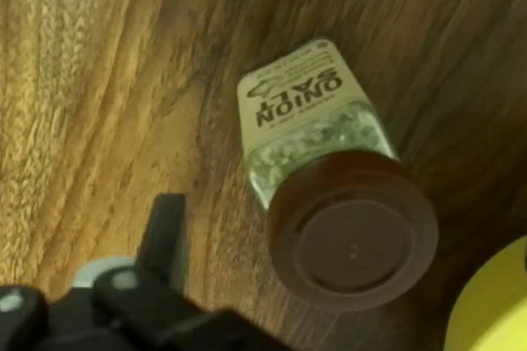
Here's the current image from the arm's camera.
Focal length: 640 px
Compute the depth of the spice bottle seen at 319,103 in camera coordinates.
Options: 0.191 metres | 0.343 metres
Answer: 0.191 metres
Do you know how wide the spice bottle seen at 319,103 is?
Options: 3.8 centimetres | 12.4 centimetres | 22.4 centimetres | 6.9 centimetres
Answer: 3.8 centimetres
